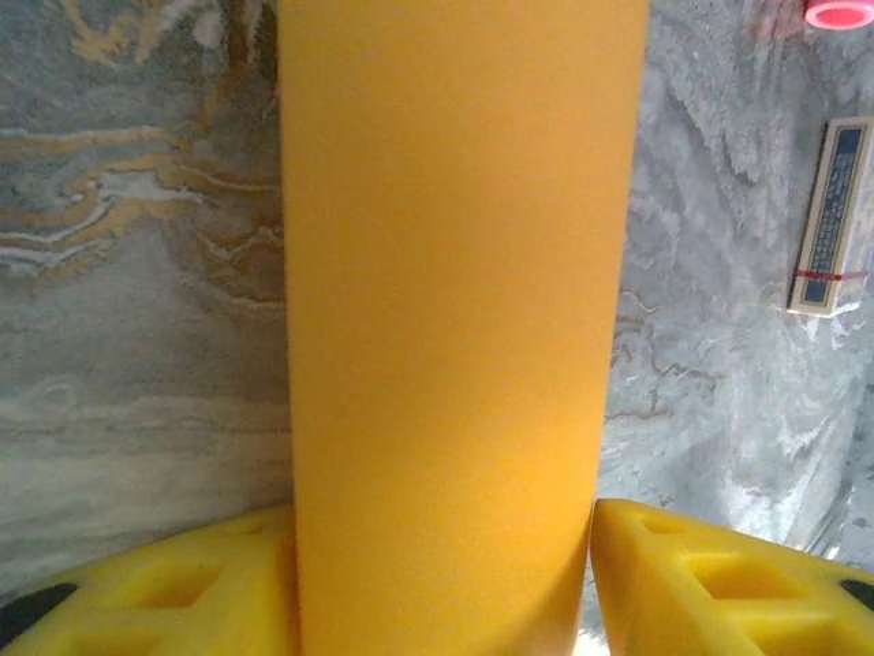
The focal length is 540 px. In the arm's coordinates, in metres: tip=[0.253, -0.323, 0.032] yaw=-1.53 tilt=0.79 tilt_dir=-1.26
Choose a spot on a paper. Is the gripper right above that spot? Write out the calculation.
Paper: at (456, 301)
Going straight down, the gripper lands at: (451, 530)
Error right in the picture ≈ -0.013 m
Error up in the picture ≈ 0.046 m
Picture right, in the arm's axes = (cos(yaw), sin(yaw)) = (cos(-1.53), sin(-1.53)) = (0.041, -0.999)
Picture up, in the arm's axes = (-sin(yaw), cos(yaw)) = (0.999, 0.041)
Move = error right × picture right + error up × picture up = -0.013 × (0.041, -0.999) + 0.046 × (0.999, 0.041) = (0.045, 0.015) m
Goal = tip + move = (0.253, -0.323) + (0.045, 0.015) = (0.298, -0.308) m
Distance to move = √(0.045² + 0.015²) = 0.047 m
Lined up (within 0.02 m)? 0.047 ≥ 0.02, so no
